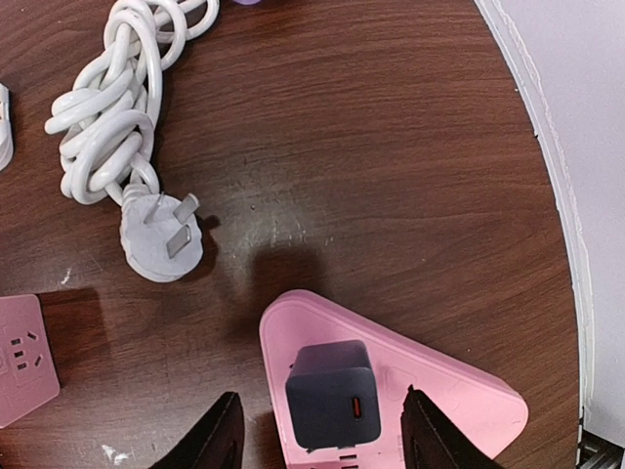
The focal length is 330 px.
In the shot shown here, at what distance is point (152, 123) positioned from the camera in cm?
14.6

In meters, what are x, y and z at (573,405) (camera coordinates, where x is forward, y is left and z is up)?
(0.179, -0.199, -0.134)

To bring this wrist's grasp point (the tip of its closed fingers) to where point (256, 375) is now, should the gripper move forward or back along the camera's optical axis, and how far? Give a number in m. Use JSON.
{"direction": "forward", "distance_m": 0.062}

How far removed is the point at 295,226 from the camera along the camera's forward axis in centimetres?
16.4

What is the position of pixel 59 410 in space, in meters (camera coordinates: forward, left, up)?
(0.134, 0.153, -0.105)

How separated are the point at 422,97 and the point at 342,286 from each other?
0.397 feet

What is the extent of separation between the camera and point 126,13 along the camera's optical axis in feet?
0.402

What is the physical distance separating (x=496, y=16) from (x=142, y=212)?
0.928 ft

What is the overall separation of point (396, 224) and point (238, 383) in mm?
116

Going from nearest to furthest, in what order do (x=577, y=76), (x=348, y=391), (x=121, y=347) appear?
(x=348, y=391) → (x=121, y=347) → (x=577, y=76)

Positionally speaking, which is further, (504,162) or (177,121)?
(504,162)

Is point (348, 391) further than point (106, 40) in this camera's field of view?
No

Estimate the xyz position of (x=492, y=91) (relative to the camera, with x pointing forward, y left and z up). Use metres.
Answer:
(0.191, -0.120, 0.097)

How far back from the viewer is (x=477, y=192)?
181 millimetres

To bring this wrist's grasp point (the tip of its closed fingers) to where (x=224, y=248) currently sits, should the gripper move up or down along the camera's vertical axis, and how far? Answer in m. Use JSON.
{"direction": "up", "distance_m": 0.047}

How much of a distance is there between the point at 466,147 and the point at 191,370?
19.9 cm

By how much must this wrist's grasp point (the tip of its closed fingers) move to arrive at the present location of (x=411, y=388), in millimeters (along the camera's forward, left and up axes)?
(0, -28, 6)

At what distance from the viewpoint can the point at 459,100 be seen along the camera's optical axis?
18.6 centimetres

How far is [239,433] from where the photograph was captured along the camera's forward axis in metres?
0.086

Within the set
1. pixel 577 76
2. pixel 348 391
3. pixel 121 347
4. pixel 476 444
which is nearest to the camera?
pixel 348 391

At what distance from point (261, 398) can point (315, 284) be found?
0.215 ft

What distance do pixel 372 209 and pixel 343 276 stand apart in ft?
0.123

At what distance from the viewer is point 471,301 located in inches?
6.83

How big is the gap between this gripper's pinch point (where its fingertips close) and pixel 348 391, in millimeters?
10

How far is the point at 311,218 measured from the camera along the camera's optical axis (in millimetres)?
166

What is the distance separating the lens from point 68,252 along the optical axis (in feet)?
0.478

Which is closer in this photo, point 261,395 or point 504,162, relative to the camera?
point 261,395
